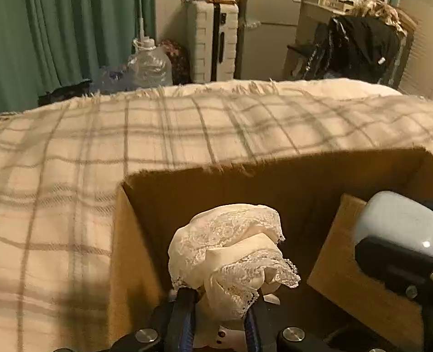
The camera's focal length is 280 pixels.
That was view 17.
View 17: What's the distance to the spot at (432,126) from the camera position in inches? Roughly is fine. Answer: ~11 in
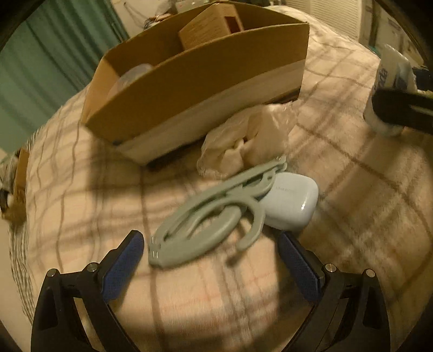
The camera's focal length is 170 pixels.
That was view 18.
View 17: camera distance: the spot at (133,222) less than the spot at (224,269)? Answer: no
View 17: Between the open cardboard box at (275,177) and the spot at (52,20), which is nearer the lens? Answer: the open cardboard box at (275,177)
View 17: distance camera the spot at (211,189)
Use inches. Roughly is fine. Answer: ~6 in
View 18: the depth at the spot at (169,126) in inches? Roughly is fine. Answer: ~5 in
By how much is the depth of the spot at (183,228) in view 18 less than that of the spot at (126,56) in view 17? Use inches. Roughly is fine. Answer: 72 in
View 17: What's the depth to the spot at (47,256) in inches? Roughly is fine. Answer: ~7 in
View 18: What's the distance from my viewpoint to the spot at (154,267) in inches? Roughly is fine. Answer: ~4 in
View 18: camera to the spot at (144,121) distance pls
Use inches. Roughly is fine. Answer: ~5 in
